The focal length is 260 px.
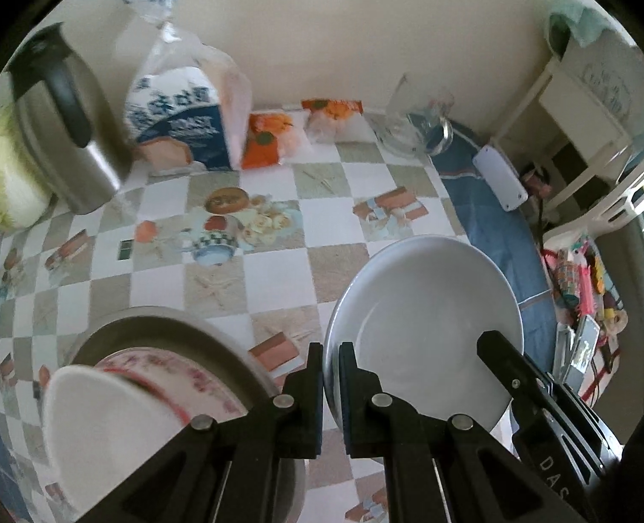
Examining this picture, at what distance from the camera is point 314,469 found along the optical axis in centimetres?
18.8

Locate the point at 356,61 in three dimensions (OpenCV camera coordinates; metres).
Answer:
(0.051, -0.315, 0.319)

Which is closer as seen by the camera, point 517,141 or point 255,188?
point 255,188

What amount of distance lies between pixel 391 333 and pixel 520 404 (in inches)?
3.14

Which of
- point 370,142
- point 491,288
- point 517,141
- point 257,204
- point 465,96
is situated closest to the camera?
point 491,288

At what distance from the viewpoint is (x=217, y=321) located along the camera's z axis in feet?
0.76

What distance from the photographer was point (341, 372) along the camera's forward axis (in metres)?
0.10

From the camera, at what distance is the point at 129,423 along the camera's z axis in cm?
15.2

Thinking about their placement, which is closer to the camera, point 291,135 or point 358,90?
point 291,135

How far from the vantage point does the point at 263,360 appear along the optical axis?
22.5 centimetres

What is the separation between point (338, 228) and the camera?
0.956ft

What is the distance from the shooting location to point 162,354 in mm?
162

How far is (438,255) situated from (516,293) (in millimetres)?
279

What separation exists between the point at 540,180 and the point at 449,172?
1.225ft

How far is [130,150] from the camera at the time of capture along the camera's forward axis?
295mm

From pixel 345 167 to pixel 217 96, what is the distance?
0.19 meters

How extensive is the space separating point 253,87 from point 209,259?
281 millimetres

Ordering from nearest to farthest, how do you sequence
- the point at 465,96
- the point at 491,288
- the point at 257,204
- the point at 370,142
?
the point at 491,288, the point at 257,204, the point at 370,142, the point at 465,96

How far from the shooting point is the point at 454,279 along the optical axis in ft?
0.45

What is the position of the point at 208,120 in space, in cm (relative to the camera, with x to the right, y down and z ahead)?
(-11.4, -14.4, 21.8)

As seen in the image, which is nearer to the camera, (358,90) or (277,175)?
(277,175)

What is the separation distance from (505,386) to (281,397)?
11.5 cm

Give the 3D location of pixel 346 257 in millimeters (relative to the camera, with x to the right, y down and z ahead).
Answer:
(26, -4, 279)
